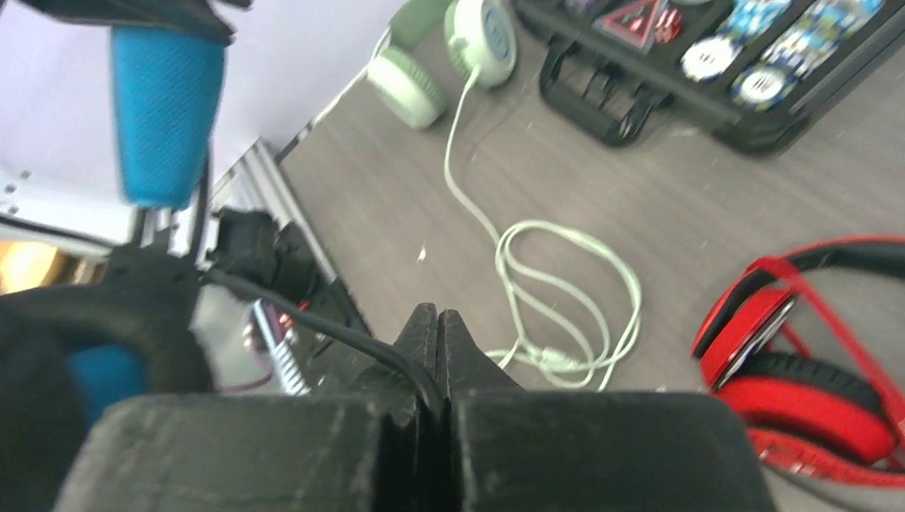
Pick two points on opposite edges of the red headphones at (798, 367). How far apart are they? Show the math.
Real size ~ 14.9 cm
Endpoints: (798, 249), (798, 474)
Size in pixels = 474 - 249 = 225 px
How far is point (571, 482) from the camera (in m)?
0.03
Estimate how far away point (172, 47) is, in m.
0.19
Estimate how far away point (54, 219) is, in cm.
39.2
